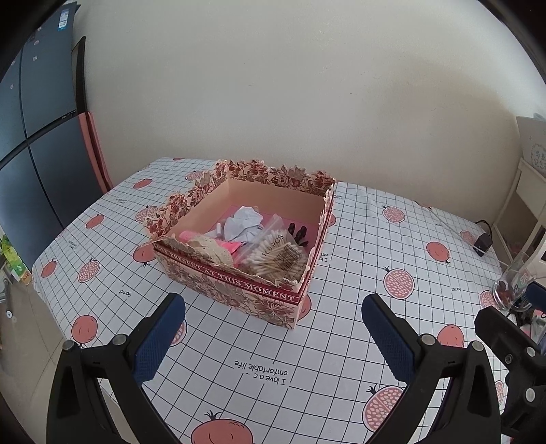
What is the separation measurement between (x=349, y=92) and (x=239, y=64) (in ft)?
1.156

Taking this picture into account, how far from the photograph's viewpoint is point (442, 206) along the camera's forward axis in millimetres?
518

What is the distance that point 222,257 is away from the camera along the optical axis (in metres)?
0.233

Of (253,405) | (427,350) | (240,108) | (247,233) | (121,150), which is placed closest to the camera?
(427,350)

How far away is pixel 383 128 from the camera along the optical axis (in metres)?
0.476

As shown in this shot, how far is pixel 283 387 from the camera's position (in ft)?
0.669

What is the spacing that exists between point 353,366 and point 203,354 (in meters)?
0.196

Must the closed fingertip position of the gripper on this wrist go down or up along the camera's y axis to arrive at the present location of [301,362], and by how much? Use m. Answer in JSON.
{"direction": "down", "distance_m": 0.126}

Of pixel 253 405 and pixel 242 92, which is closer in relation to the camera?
pixel 253 405

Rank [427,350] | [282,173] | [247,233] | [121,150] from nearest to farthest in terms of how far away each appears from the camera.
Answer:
[427,350], [247,233], [282,173], [121,150]

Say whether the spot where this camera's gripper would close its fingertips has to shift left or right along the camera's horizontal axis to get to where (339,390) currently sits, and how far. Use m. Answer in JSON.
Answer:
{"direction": "right", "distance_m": 0.083}

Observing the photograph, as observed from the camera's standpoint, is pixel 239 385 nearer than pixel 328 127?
Yes

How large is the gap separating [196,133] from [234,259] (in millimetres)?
684

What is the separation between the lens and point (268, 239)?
278mm

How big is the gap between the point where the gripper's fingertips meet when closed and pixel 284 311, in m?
0.115

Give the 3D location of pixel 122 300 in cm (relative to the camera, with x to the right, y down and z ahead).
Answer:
(-26.0, 11.3, 28.3)

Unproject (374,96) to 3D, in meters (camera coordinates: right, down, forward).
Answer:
(0.278, -0.378, 0.427)

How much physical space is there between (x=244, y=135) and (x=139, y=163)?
0.730 meters

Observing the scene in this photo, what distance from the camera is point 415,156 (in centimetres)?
47.8

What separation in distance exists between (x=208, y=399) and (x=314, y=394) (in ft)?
0.421

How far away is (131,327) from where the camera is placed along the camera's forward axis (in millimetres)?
250

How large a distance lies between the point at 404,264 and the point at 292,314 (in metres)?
0.258

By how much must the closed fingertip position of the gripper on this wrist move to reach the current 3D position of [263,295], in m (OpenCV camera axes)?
(-0.009, 0.032, 0.095)

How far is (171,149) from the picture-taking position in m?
0.822

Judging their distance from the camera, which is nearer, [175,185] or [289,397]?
[289,397]

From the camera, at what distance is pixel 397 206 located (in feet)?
1.587

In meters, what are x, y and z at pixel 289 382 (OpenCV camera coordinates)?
(0.022, 0.178, 0.209)
